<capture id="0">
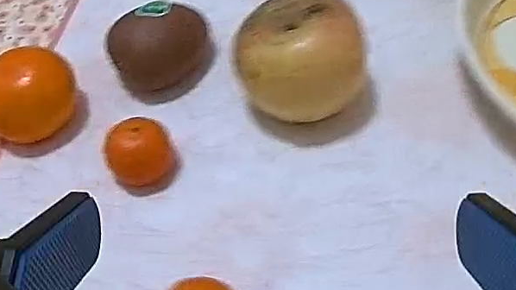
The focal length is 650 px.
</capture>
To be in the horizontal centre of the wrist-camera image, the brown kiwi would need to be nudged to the right.
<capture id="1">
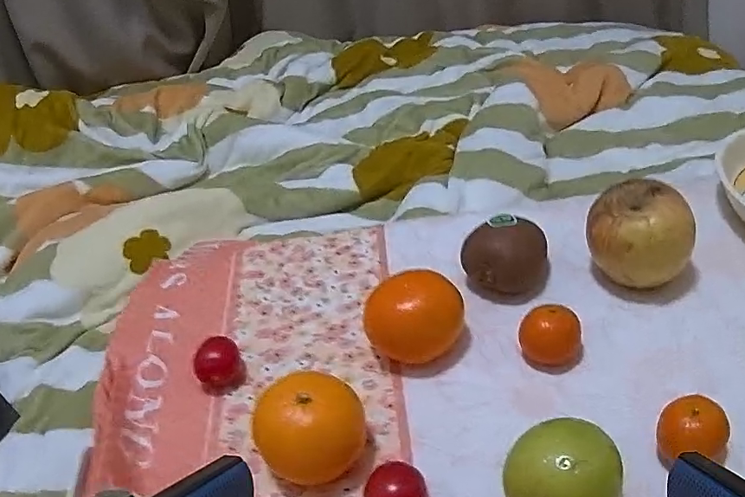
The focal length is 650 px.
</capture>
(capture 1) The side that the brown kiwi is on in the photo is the right.
